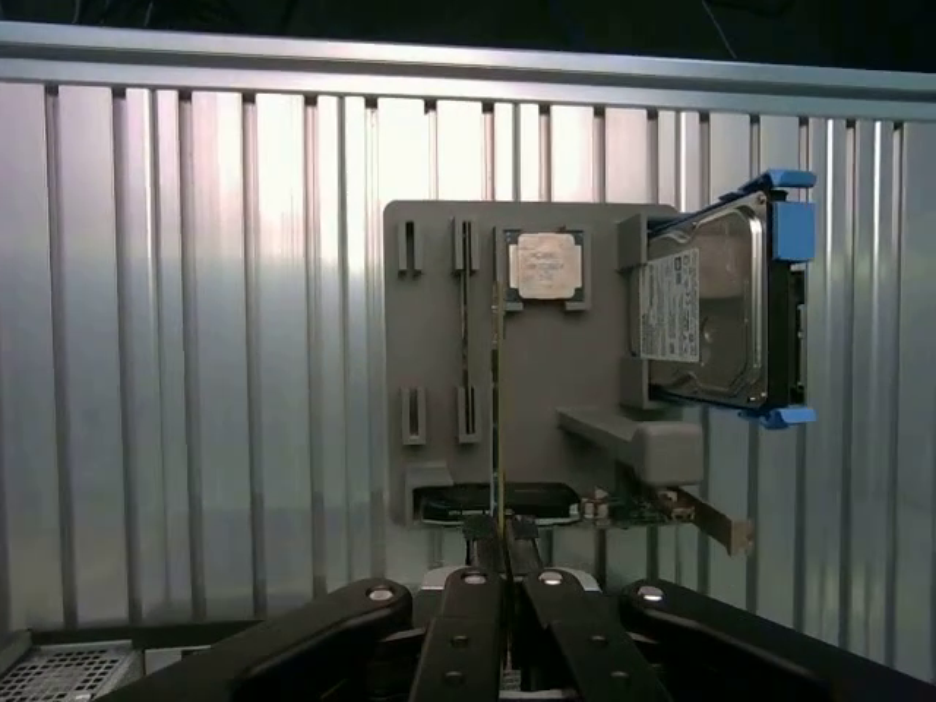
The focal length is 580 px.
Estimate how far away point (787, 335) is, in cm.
26.1
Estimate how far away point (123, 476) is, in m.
0.372
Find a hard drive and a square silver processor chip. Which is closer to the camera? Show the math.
Hard drive: at (720, 300), depth ≈ 28.9 cm
Square silver processor chip: at (544, 259), depth ≈ 38.2 cm
Comparison: 28.9 < 38.2
Closer: hard drive
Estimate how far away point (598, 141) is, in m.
0.410
